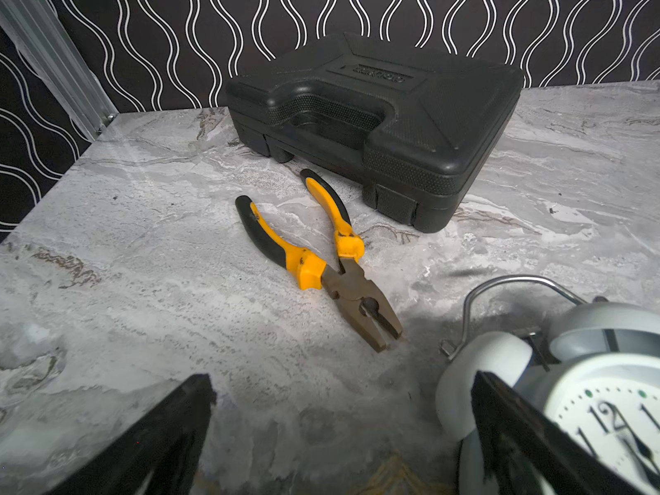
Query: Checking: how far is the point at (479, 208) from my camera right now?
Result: I'd estimate 226 mm.
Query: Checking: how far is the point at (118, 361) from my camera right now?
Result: I'd estimate 174 mm.
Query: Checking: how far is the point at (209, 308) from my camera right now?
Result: I'd estimate 191 mm.
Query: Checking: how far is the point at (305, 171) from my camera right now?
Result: I'd estimate 251 mm.
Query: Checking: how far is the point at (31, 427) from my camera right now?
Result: I'd estimate 156 mm.
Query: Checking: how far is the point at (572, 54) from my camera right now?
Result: I'd estimate 364 mm.
